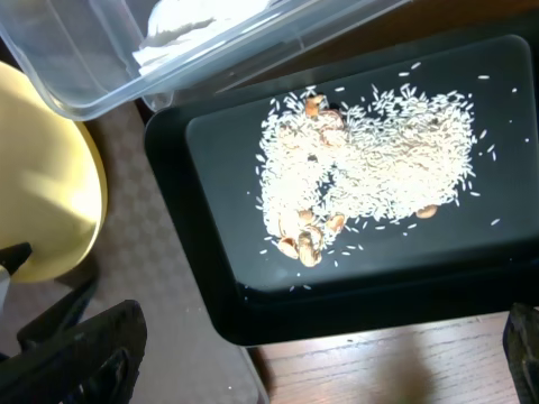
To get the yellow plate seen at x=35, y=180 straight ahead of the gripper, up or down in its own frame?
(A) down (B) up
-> (A)
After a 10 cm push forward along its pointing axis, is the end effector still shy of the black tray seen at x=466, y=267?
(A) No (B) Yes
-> (B)
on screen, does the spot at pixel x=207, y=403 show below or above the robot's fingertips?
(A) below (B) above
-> (A)
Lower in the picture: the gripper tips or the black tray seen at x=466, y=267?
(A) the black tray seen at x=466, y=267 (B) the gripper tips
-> (B)
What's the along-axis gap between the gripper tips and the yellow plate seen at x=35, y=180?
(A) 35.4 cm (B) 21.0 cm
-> (B)
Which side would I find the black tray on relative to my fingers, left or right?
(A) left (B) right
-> (B)
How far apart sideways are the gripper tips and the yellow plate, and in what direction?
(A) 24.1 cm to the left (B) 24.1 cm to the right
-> (A)
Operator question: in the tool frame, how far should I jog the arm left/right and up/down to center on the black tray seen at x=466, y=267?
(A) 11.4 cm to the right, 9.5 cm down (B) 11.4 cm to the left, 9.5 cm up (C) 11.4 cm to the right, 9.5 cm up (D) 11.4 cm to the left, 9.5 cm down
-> (A)
